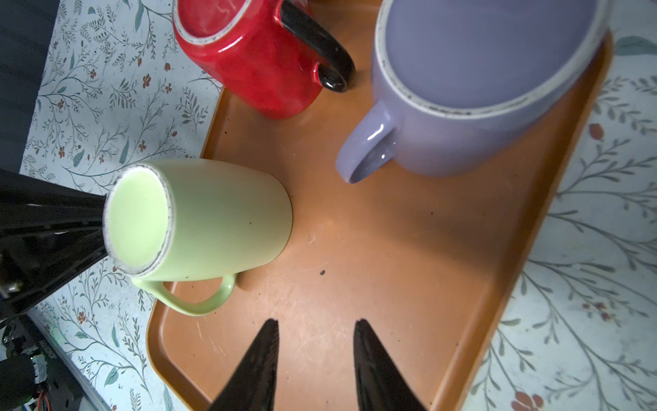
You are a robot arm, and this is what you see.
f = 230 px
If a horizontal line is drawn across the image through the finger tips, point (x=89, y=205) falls above it.
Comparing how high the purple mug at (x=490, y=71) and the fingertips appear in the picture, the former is higher.
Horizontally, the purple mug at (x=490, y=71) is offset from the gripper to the right.
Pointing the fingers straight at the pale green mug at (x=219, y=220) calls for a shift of 6 cm left and 2 cm up.
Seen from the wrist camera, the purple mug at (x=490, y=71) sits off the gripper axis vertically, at 9 cm up.
